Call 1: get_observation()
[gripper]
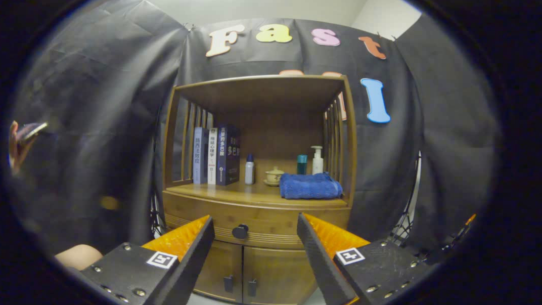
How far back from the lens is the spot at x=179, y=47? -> 812 mm
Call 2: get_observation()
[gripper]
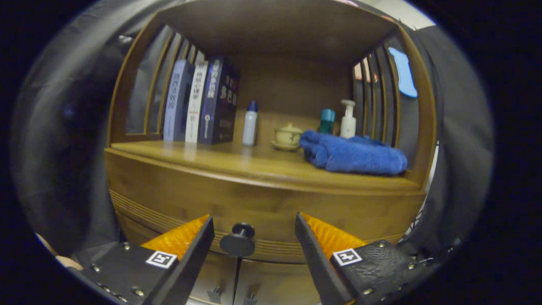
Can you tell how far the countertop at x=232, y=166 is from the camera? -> 197 mm
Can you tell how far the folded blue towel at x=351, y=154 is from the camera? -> 220 mm
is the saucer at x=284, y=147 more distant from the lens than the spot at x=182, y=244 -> yes
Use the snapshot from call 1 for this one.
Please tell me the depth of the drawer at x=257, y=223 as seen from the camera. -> 380 mm
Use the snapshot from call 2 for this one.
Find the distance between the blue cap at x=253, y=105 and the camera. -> 433 mm
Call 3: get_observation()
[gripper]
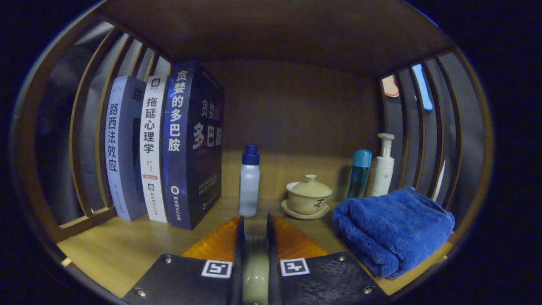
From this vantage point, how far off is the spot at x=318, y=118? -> 351 mm
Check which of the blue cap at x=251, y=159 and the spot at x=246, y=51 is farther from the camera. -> the spot at x=246, y=51
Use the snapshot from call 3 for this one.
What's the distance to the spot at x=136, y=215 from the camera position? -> 175 mm
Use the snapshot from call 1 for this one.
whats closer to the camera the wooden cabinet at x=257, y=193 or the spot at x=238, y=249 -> the spot at x=238, y=249
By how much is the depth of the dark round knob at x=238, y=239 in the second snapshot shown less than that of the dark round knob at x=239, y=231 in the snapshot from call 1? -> 208 mm
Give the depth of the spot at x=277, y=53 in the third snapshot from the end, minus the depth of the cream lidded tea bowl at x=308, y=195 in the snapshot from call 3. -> 625 mm
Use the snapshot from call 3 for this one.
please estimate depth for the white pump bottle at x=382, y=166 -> 288 mm
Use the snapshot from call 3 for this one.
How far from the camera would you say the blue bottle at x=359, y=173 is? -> 283 mm
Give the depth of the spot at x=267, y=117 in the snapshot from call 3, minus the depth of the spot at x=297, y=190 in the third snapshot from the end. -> -94 mm
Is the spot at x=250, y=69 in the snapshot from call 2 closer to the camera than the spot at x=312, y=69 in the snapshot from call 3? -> no
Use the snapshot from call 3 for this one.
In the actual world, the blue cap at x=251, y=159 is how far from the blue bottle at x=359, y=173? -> 204 mm
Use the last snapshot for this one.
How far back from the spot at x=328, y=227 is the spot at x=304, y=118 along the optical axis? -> 114 mm
